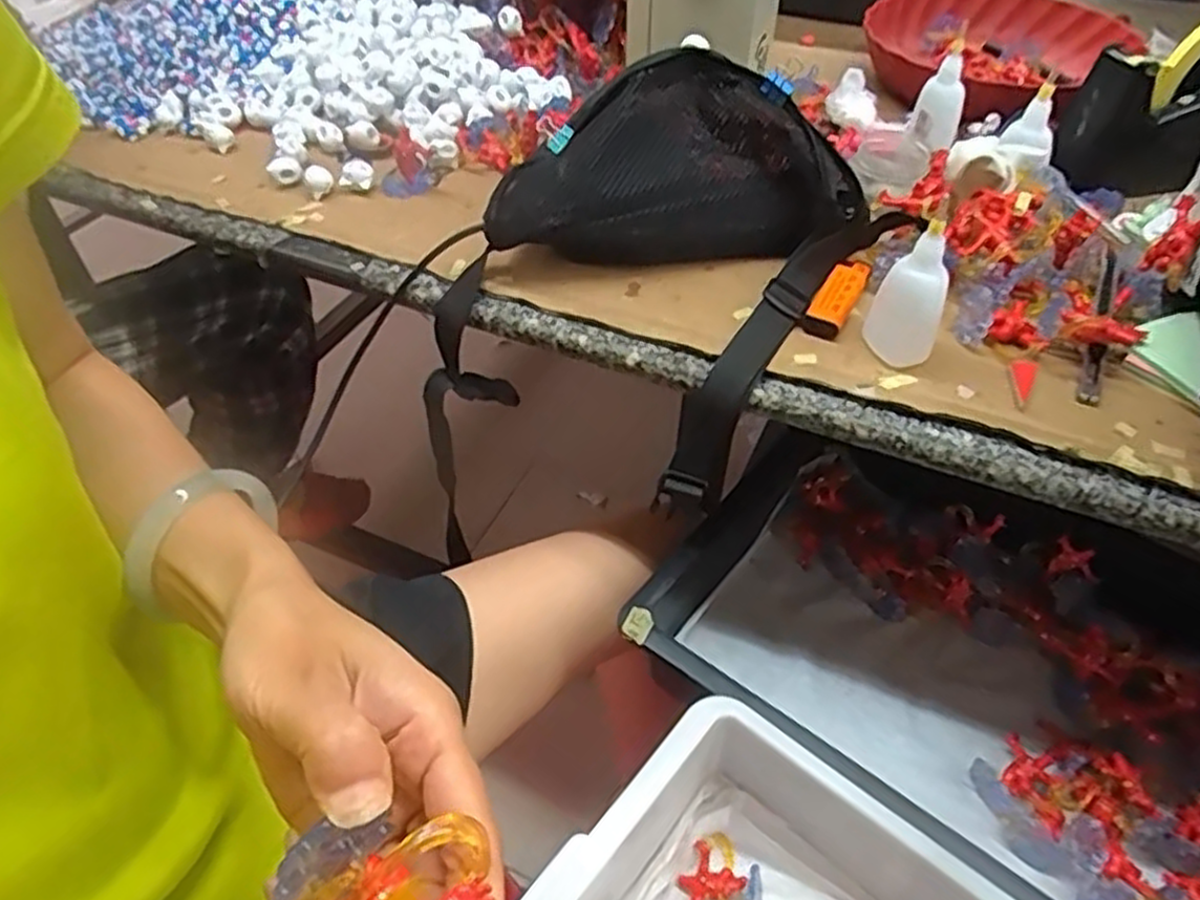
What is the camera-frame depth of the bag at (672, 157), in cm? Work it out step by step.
Edges: (482, 216), (862, 192)
Real size across the view ~ 26.5 cm
Size in pixels = sqrt((862 - 482)**2 + (216 - 192)**2) = 381 px
Focal length ~ 790 px
Depth = focal length * real size / size in pixels = 790 * 26.5 / 381 = 54.9 cm
